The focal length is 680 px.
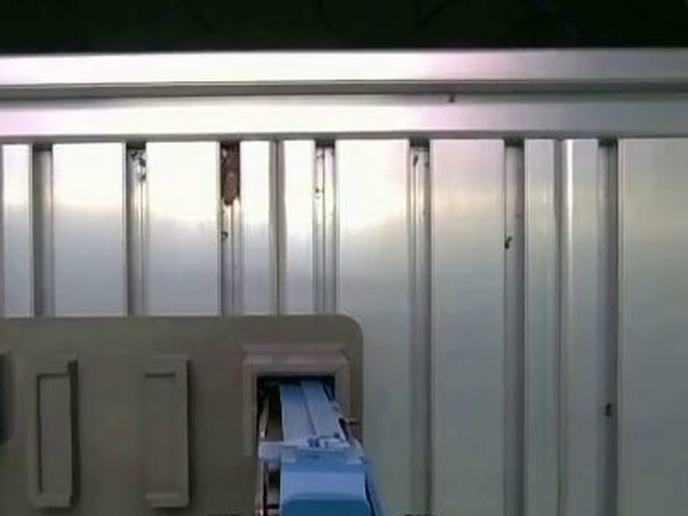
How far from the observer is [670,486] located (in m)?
0.297

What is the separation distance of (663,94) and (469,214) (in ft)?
0.315

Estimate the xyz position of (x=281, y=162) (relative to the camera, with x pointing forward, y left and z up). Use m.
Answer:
(0.287, 0.027, 0.040)

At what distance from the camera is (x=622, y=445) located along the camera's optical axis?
11.64 inches

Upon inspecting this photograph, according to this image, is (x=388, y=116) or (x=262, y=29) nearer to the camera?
(x=388, y=116)

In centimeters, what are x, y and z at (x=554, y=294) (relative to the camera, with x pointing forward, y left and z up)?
(29.6, -8.9, -1.6)

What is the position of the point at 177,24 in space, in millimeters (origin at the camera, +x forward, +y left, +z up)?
(1111, 277, 388)

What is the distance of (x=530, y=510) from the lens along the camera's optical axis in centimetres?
29.2

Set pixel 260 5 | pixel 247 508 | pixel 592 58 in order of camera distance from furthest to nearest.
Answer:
1. pixel 260 5
2. pixel 592 58
3. pixel 247 508

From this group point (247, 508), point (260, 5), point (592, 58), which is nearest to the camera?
point (247, 508)

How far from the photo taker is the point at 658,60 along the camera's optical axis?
298 millimetres

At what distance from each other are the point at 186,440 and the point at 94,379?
0.046 metres

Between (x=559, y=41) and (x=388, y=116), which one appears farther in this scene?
(x=559, y=41)

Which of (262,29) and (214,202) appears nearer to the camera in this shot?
(214,202)

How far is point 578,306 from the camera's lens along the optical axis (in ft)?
0.974

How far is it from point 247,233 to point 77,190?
7.4 centimetres

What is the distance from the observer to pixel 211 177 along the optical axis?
0.282 m

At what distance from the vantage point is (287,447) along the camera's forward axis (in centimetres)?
15.1

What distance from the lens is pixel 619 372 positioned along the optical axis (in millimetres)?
297

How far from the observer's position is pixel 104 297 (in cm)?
27.6

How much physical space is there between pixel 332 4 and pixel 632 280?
94.8 cm

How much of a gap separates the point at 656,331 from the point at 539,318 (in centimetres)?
5.0

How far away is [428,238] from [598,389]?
9.8 cm
